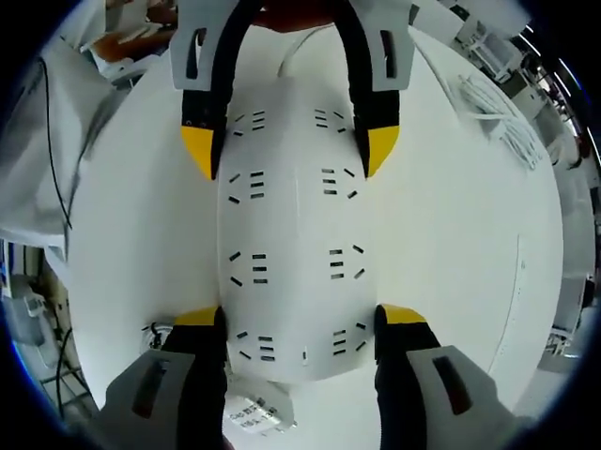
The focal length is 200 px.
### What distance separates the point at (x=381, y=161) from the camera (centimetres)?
11.9

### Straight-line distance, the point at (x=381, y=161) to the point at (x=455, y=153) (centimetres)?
12.2

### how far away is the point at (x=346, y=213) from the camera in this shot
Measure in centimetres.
11.0

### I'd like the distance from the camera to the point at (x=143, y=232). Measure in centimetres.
12.4

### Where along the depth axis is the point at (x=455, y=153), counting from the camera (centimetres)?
15.3

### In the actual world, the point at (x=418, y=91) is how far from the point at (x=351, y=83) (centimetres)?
15.4

